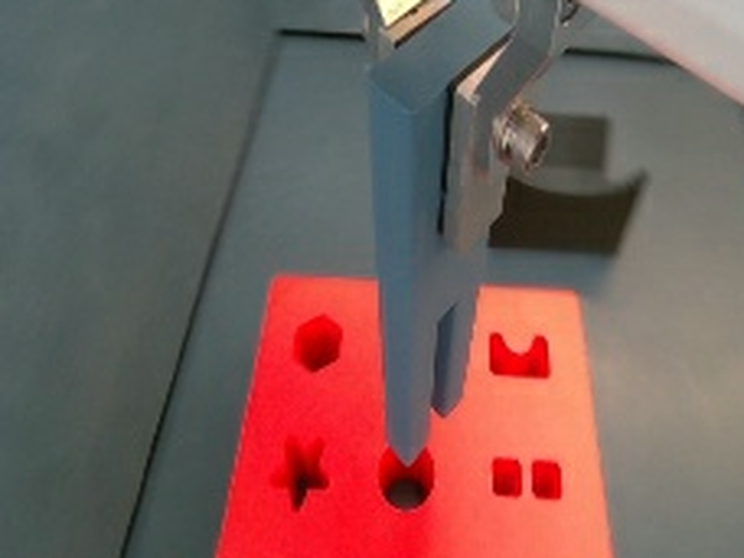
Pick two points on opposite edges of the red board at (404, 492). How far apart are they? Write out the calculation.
Actual size ≈ 22.9 cm
Edges: (230, 492), (602, 492)
Size in pixels = 602 - 230 = 372 px
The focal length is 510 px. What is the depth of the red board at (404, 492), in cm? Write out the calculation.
Depth = focal length · actual size / size in pixels = 510 · 22.9 / 372 = 31.4 cm
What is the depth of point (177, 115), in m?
0.460
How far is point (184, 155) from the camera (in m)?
0.458
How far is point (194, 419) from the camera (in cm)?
38.9
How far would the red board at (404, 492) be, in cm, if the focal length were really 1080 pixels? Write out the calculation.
Depth = focal length · actual size / size in pixels = 1080 · 22.9 / 372 = 66.5 cm
